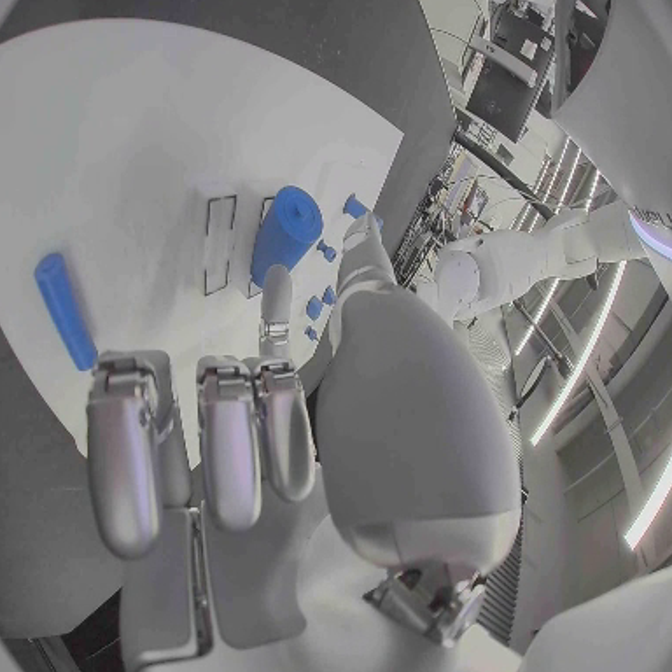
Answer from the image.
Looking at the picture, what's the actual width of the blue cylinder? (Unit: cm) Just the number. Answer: 3.1
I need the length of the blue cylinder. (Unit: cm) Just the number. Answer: 5.7
